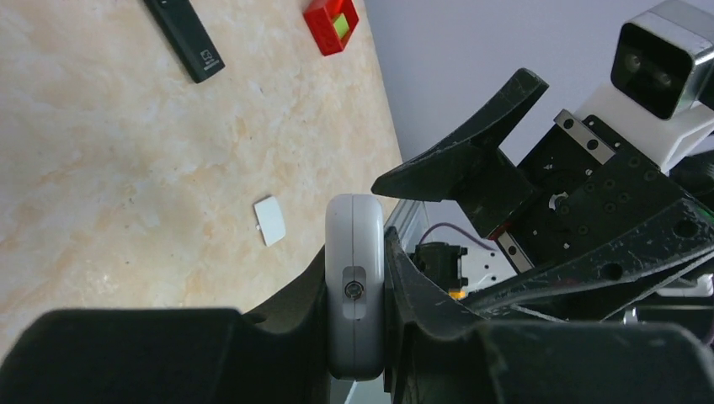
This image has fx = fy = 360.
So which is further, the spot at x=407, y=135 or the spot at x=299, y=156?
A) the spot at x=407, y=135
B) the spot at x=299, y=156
A
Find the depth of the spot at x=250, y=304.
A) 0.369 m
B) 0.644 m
A
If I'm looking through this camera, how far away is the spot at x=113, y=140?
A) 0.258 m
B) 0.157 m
A
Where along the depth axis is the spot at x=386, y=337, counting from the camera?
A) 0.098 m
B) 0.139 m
A
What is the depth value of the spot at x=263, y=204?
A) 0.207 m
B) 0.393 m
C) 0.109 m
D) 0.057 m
B
